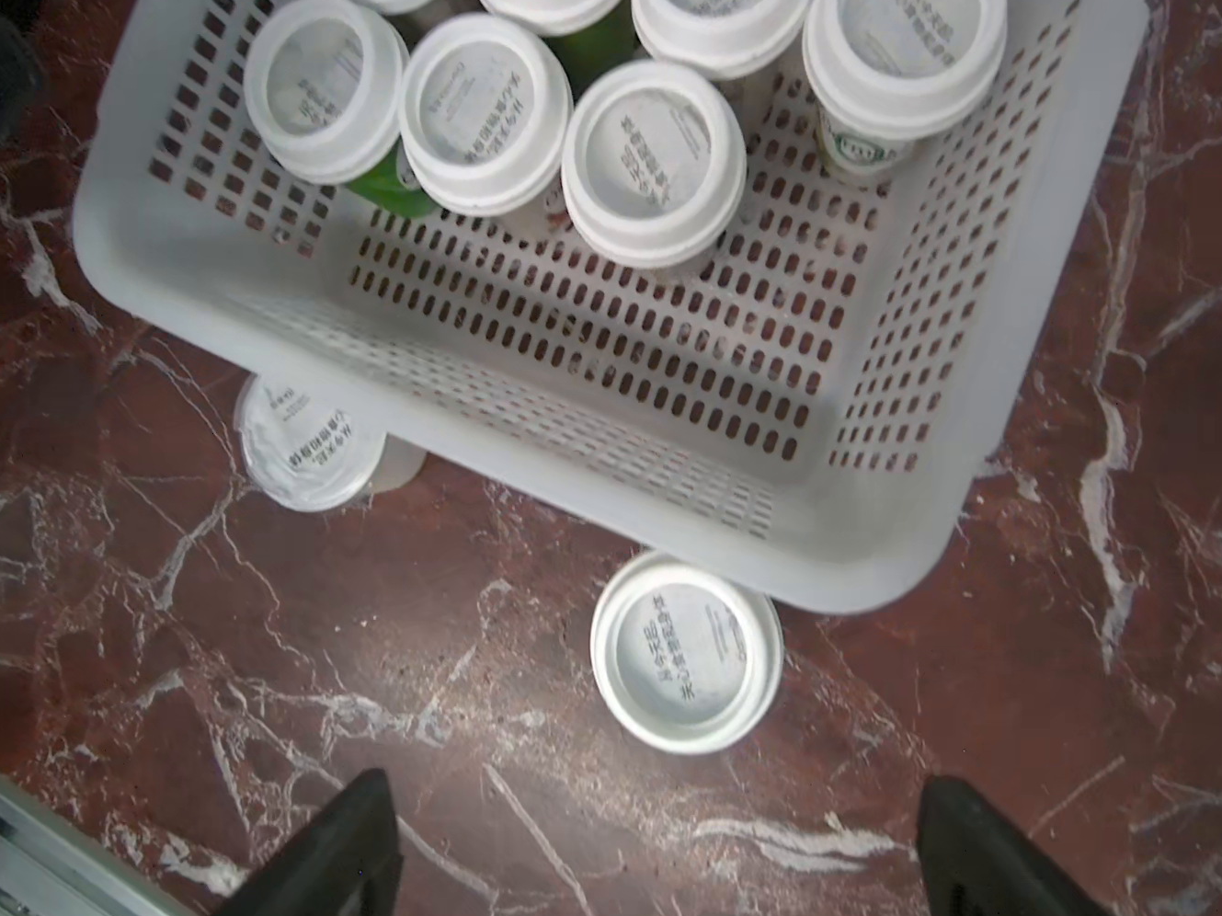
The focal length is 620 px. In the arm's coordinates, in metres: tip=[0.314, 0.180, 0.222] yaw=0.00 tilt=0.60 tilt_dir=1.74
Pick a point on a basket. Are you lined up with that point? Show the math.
Basket: pixel (769, 413)
Spot straight below the gripper: (700, 648)
Offset right in the picture ≈ 0.031 m
Offset up in the picture ≈ 0.095 m
Picture right, in the arm's axes = (cos(yaw), sin(yaw)) = (cos(0.00), sin(0.00)) = (1.000, 0.000)
Picture up, in the arm's axes = (-sin(yaw), cos(yaw)) = (0.000, 1.000)
Move = offset right × picture right + offset up × picture up = 0.031 × (1.000, 0.000) + 0.095 × (0.000, 1.000) = (0.031, 0.095) m
Goal = tip + move = (0.314, 0.180) + (0.031, 0.095) = (0.345, 0.275) m
Distance to move = √(0.031² + 0.095²) = 0.100 m
Lined up (within 0.02 m)? 0.100 ≥ 0.02, so no
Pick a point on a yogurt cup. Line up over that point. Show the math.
Yogurt cup: pixel (903, 34)
Spot straight below the gripper: (700, 648)
Offset right in the picture ≈ 0.077 m
Offset up in the picture ≈ 0.212 m
Picture right, in the arm's axes = (cos(yaw), sin(yaw)) = (cos(0.00), sin(0.00)) = (1.000, 0.000)
Picture up, in the arm's axes = (-sin(yaw), cos(yaw)) = (0.000, 1.000)
Move = offset right × picture right + offset up × picture up = 0.077 × (1.000, 0.000) + 0.212 × (0.000, 1.000) = (0.077, 0.212) m
Goal = tip + move = (0.314, 0.180) + (0.077, 0.212) = (0.391, 0.392) m
Distance to move = √(0.077² + 0.212²) = 0.226 m
Lined up already (within 0.02 m)? 0.226 ≥ 0.02, so no
